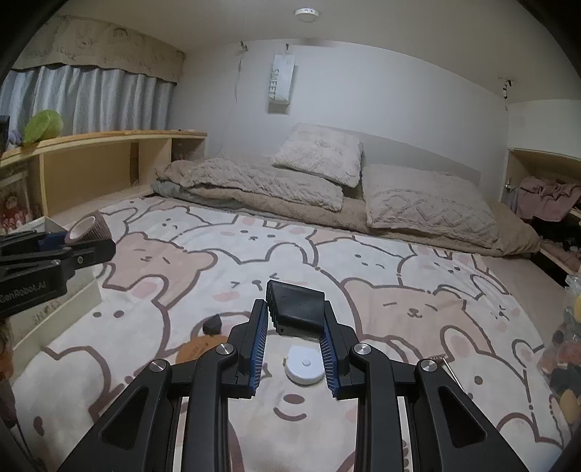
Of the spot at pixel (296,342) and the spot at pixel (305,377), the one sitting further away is the spot at pixel (296,342).
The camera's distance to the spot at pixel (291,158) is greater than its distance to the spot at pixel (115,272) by 538 millimetres.
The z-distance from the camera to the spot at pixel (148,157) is 938 millimetres.
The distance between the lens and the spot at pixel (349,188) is 958 millimetres.
